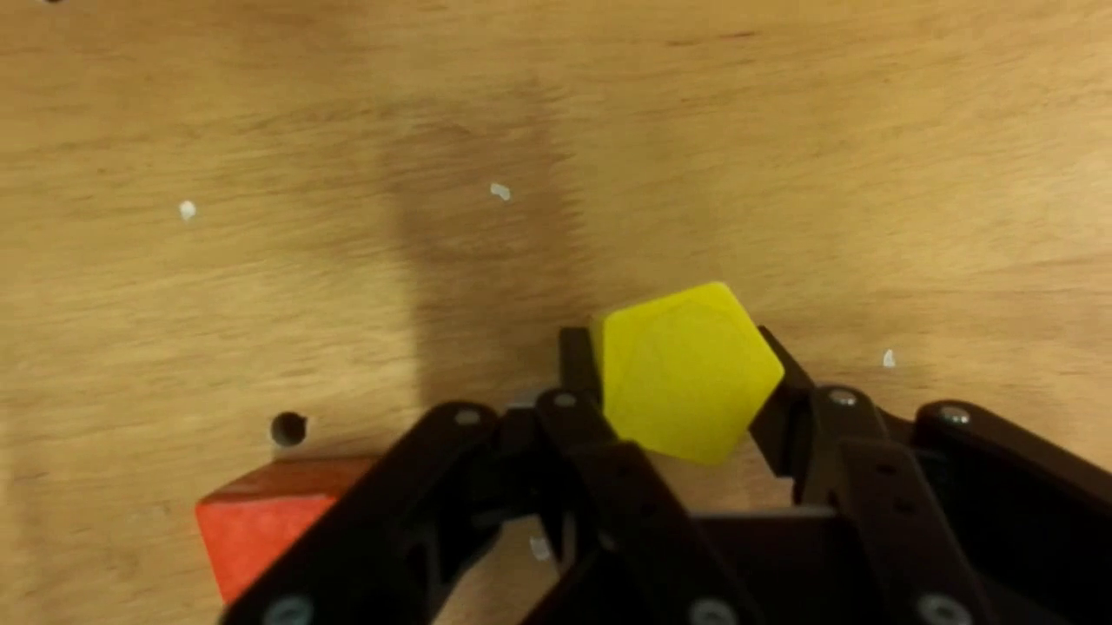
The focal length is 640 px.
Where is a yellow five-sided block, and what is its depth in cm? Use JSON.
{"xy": [695, 356], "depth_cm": 14.1}
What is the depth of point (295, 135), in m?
0.171
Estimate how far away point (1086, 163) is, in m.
0.184
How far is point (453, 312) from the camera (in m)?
0.174
